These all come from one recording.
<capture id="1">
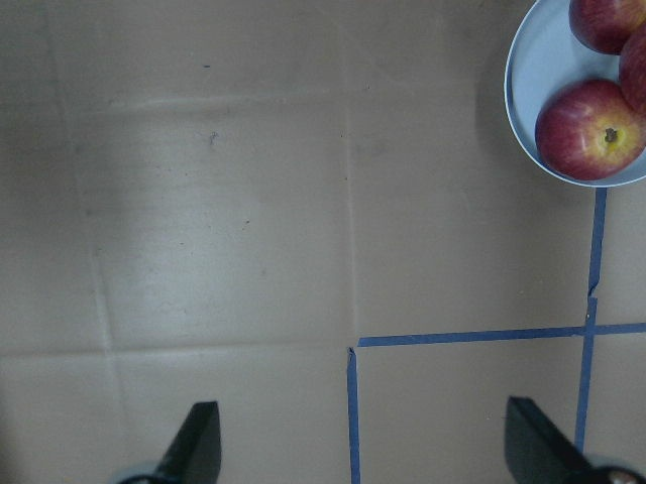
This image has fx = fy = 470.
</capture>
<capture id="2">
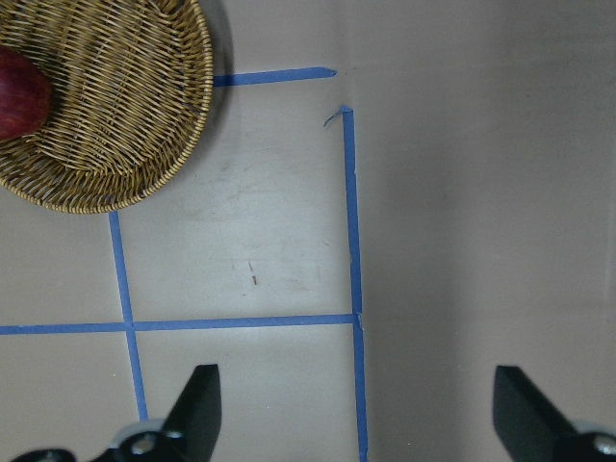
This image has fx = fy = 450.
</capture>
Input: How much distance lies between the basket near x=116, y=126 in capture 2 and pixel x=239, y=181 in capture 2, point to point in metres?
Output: Approximately 0.124 metres.
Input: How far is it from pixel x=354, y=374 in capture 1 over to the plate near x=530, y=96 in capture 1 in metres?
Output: Around 0.312 metres.
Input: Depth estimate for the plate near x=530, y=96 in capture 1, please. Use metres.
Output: 0.407 metres.
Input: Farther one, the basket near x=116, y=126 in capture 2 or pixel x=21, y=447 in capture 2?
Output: Pixel x=21, y=447 in capture 2, by depth.
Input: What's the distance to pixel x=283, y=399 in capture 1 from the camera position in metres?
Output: Estimated at 0.487 metres.
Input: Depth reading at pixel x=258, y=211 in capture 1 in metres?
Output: Depth: 0.440 metres.
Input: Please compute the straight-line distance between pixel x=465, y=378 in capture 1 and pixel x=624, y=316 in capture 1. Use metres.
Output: I get 0.168 metres.
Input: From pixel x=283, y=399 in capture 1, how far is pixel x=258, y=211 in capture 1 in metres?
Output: Estimated: 0.201 metres.
